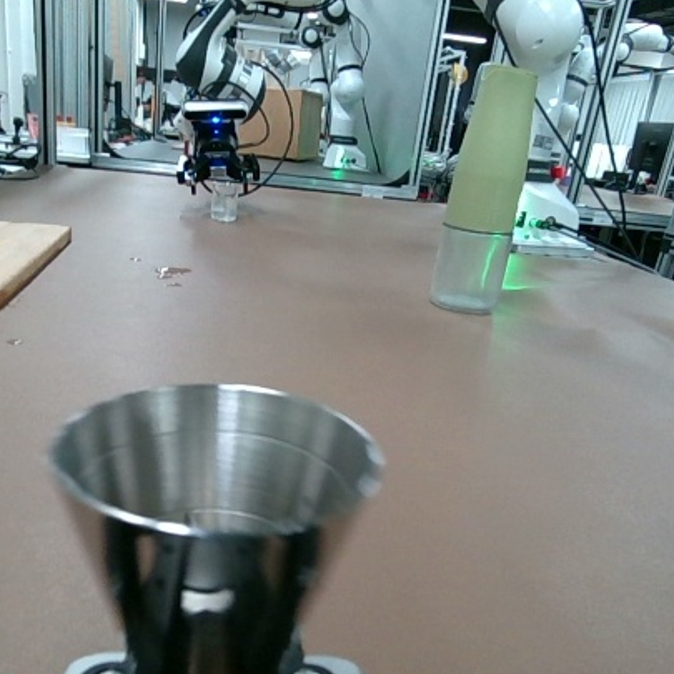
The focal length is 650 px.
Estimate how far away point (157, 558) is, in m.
0.07
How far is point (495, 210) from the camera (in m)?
0.63
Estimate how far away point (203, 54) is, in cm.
115.9
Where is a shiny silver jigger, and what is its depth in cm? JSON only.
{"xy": [210, 493], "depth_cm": 11.0}
